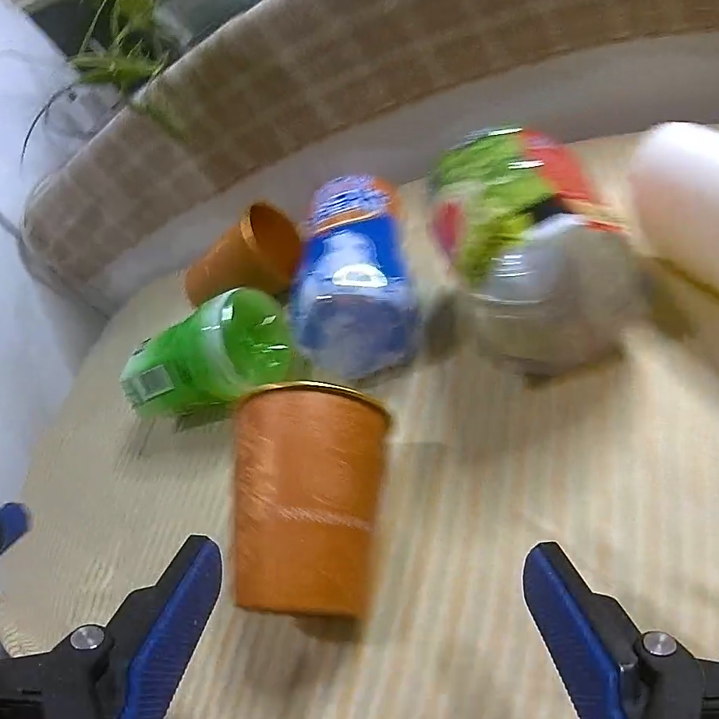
To fit around the cup at (309,442), the fingers should spread 6 cm.
Taking its longest dimension, the cup at (309,442) measures about 9 cm.
In camera coordinates, the cup at (309,442) has a depth of 18 cm.
